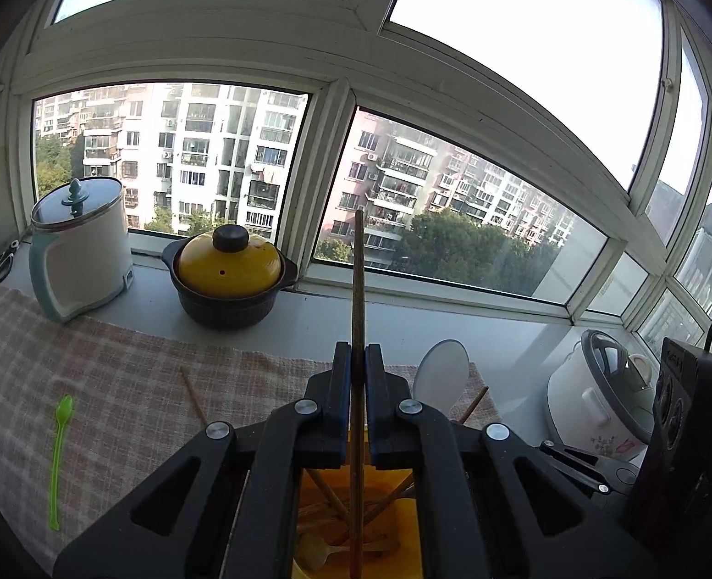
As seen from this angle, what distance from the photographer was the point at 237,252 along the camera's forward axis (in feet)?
1.101

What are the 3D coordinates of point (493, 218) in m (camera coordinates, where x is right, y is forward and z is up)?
(0.284, 0.521, 0.145)

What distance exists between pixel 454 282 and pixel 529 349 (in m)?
0.241

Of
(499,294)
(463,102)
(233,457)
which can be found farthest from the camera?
(499,294)

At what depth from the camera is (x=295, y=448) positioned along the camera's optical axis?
6.6 centimetres

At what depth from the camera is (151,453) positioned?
19.4 centimetres

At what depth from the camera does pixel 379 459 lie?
0.217 ft

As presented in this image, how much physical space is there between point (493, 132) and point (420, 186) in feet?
0.535

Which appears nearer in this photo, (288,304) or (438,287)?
(288,304)

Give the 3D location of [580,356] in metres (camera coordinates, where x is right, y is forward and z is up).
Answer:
(0.366, 0.345, -0.113)

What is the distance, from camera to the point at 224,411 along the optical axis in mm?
270

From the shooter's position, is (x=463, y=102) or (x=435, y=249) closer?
(x=463, y=102)

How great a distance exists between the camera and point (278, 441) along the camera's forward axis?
65 millimetres

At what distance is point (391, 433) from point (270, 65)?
38.8cm

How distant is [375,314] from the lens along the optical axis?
0.499 m

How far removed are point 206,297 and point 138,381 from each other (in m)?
0.139

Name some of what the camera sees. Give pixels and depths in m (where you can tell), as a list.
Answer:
- checked cloth (124, 384): 0.235 m
- white kettle (79, 248)
- yellow-lidded pot (229, 276): 0.316 m
- translucent white spoon (441, 374): 0.143 m
- yellow container (390, 517): 0.221 m
- green plastic spoon (57, 453)

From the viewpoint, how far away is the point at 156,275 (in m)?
0.389
